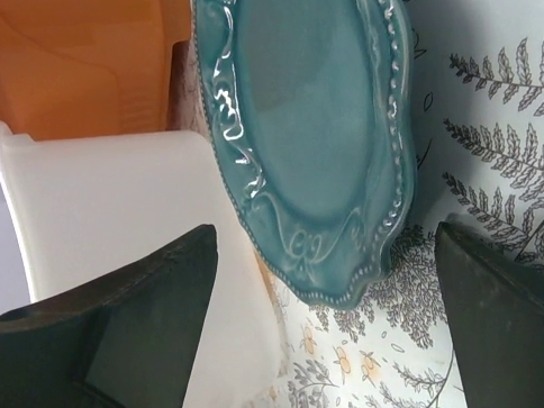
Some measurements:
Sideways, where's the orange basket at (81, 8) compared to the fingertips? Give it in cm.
left 17.4
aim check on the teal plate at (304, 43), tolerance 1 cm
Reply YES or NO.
NO
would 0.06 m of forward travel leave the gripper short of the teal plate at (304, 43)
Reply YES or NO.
YES
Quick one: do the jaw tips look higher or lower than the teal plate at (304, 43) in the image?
lower
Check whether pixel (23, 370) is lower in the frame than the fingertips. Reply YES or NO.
YES
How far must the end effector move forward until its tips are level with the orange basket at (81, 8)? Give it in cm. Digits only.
20.5
